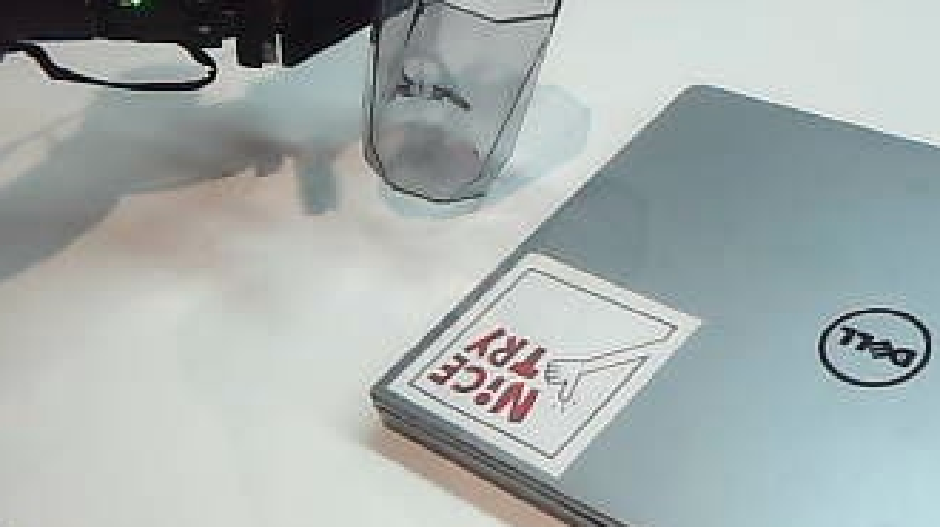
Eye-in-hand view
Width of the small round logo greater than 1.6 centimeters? Yes.
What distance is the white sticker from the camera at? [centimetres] Around 50.9 centimeters.
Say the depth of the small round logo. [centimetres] Around 47.5 centimeters.
